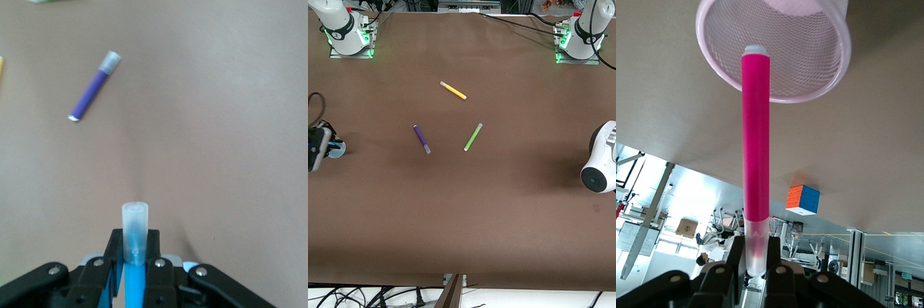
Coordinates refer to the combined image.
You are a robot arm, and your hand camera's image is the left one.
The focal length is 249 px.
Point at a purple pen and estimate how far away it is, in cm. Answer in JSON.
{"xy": [93, 90], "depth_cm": 40.7}
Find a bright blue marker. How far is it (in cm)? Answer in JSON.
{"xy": [134, 285], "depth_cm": 14.0}
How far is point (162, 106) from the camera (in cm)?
37.2
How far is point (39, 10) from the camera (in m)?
0.473
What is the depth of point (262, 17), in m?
0.326
